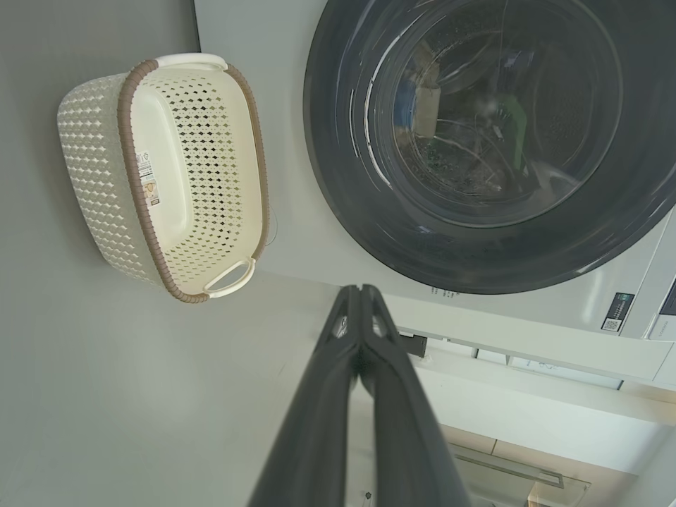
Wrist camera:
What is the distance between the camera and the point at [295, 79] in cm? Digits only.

48.3

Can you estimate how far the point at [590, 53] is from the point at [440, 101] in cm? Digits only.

17.9

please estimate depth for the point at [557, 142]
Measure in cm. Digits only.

41.9

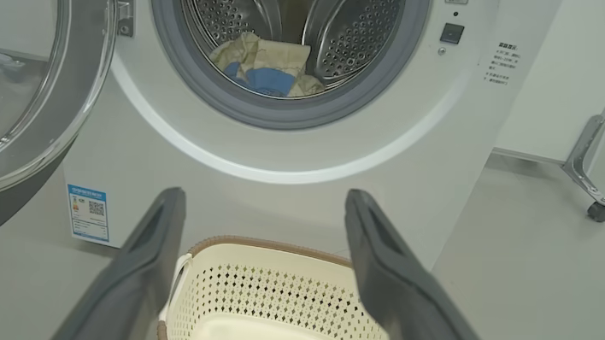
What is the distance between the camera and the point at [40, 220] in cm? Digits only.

73.0

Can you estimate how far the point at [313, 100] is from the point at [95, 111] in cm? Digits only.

29.6

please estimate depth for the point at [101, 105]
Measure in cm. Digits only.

53.8

